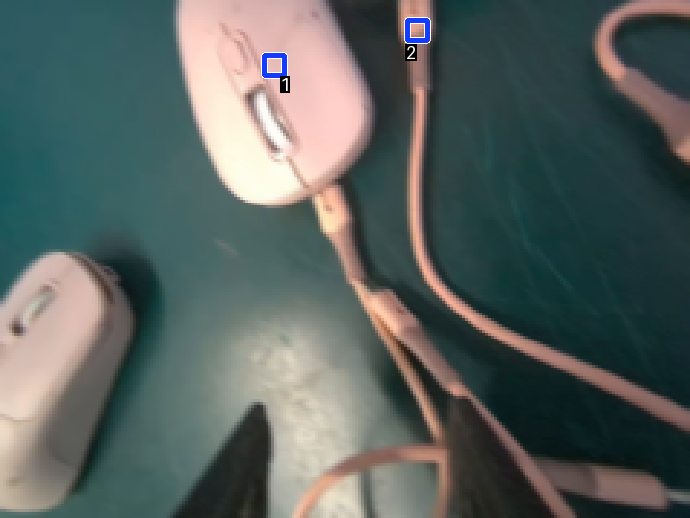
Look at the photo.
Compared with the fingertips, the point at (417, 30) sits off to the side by 21 mm right.
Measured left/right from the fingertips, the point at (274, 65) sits 25 mm left.
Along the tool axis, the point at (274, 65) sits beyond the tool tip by 58 mm.
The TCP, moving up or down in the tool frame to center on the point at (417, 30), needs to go 85 mm up.
